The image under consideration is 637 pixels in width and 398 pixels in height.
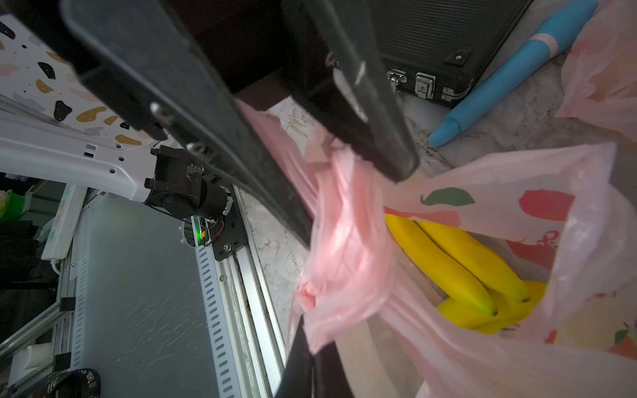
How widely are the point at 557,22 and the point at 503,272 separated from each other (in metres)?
0.304

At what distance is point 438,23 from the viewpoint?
318 millimetres

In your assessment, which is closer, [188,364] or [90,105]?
[188,364]

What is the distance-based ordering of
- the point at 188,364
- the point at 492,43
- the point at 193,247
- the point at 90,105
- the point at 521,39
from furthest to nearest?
the point at 90,105 > the point at 193,247 > the point at 188,364 > the point at 521,39 > the point at 492,43

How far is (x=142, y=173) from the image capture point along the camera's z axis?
295 millimetres

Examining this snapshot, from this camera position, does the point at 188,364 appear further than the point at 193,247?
No

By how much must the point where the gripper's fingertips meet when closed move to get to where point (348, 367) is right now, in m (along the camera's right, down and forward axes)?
(0.043, 0.151, 0.189)

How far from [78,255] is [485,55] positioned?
95.8 centimetres

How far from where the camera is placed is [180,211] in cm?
35.8

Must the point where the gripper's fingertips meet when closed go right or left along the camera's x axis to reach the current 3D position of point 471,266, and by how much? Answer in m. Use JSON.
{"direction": "right", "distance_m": 0.160}

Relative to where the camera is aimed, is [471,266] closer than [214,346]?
Yes

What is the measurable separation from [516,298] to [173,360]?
504mm

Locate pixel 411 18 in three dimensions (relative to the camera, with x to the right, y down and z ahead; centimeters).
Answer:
(14.9, -25.5, 33.9)

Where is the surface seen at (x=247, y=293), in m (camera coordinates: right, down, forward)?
(-0.111, 0.150, 0.375)

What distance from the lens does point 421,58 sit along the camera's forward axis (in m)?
0.312

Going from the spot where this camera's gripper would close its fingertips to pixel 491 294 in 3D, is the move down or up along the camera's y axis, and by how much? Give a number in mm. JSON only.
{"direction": "down", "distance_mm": 39}

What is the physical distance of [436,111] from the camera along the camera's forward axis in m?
0.344

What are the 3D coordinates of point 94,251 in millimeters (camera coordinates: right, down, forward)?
(-566, 130, 574)

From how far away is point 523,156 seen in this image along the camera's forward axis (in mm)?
113

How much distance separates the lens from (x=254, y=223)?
16.25 inches

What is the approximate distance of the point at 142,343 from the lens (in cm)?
42.6

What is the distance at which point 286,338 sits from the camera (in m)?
0.329

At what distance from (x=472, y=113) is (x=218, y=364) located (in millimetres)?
512

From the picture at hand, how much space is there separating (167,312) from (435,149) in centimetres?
54.2

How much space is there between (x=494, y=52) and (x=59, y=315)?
0.997m

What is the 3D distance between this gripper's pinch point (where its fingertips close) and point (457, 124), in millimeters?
319

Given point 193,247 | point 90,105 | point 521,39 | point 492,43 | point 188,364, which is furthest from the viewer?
point 90,105
